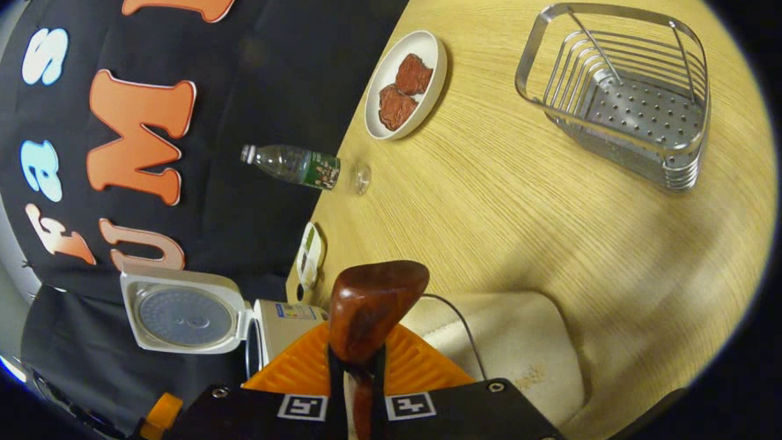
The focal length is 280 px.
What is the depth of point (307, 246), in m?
0.685
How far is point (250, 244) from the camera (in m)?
0.788
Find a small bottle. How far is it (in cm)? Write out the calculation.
Location: (291, 163)
Endpoints: (241, 153), (338, 174)
Size in pixels = sqrt((338 - 241)^2 + (174 - 153)^2) = 99 px
True size ≈ 15.7 cm
Depth = focal length * true size / size in pixels = 280 * 15.7 / 99 = 44.4 cm
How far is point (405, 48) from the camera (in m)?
0.401
